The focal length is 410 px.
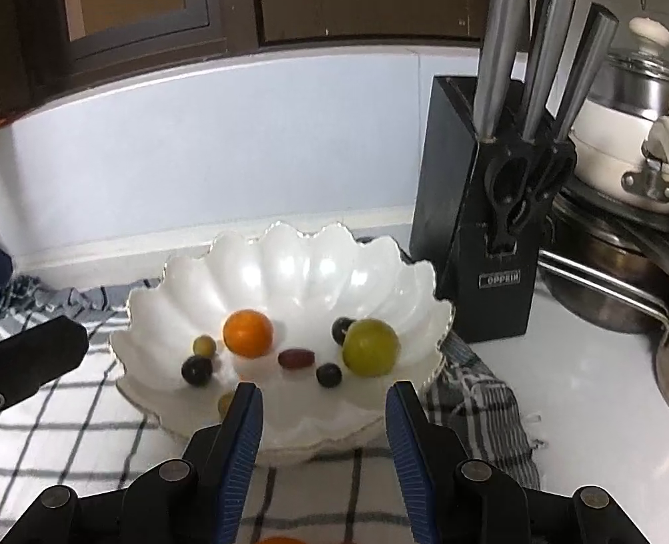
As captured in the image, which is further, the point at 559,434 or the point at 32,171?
the point at 32,171

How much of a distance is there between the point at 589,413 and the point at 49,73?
2.602 ft

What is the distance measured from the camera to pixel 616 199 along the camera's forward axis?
0.323 metres

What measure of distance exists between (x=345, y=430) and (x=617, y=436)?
0.757 feet

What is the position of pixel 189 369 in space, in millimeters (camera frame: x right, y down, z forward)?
(-123, 82, 327)

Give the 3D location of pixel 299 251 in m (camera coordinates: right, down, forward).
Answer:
(-0.038, -0.022, 0.443)

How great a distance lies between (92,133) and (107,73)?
13.9 centimetres

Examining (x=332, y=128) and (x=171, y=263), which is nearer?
(x=171, y=263)

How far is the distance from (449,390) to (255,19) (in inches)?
17.94

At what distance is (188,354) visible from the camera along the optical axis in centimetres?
36.2

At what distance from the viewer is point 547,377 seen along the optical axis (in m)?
0.329

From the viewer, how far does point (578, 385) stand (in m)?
0.315

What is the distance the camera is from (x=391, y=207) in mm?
504

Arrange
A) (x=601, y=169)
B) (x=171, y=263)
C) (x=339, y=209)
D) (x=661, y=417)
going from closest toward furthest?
(x=661, y=417)
(x=601, y=169)
(x=171, y=263)
(x=339, y=209)

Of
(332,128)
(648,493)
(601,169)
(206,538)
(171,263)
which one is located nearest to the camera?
(206,538)

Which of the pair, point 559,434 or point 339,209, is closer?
point 559,434

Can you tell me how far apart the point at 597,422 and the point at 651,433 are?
5.8 centimetres

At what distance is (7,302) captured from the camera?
0.441 m

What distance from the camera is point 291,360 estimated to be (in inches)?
13.58

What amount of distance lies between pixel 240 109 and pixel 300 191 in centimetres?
12.1

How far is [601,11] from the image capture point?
0.174 metres

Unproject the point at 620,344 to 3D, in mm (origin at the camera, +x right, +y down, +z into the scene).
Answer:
(300, 74, 350)

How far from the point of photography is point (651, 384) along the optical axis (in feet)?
0.983
